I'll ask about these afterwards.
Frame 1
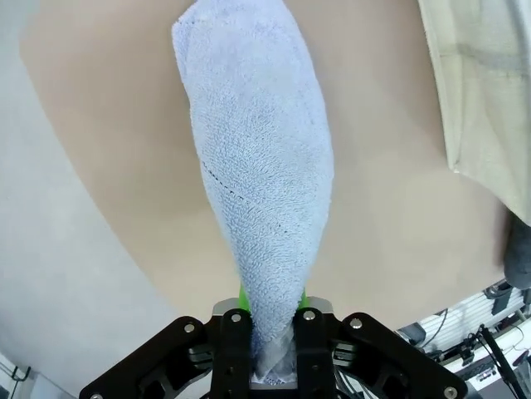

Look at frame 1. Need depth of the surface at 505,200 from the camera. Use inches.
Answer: 8.0 inches
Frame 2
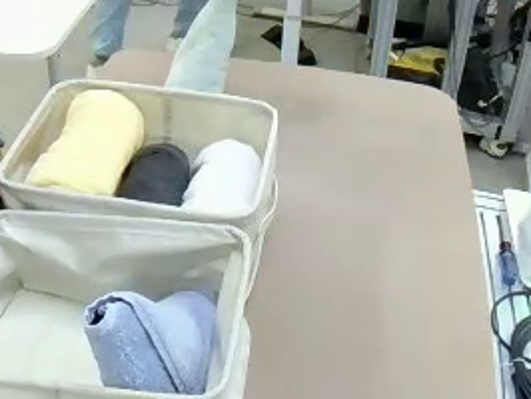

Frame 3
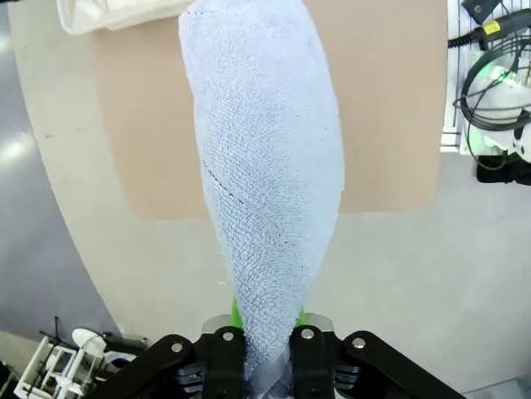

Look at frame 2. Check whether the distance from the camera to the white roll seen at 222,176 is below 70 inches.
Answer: Yes
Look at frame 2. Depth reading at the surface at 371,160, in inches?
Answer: 41.0 inches
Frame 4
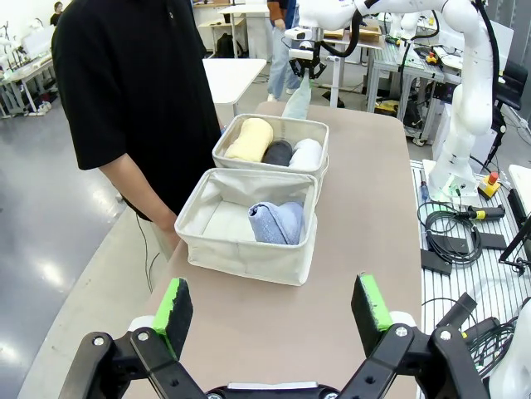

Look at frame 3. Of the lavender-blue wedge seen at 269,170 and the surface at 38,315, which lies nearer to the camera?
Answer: The lavender-blue wedge seen at 269,170
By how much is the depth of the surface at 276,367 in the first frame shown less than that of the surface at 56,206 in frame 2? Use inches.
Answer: 23.9 inches
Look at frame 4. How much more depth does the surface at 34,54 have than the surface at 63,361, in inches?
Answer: 73.3 inches
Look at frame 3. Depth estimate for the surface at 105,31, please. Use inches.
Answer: 17.8 inches
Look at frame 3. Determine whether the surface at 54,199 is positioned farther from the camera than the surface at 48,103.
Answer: Yes
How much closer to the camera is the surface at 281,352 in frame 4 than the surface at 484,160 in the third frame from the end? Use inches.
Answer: 78.1 inches
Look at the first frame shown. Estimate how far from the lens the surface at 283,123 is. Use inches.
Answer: 5.1 inches
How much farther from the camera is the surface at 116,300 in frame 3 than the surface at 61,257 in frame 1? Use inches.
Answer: 27.2 inches
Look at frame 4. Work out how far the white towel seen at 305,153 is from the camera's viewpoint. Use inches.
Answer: 31.1 inches
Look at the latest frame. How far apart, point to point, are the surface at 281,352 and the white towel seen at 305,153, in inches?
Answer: 19.6 inches
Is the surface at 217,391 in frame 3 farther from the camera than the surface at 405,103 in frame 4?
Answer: No
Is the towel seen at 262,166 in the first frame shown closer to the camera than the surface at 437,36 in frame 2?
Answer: Yes
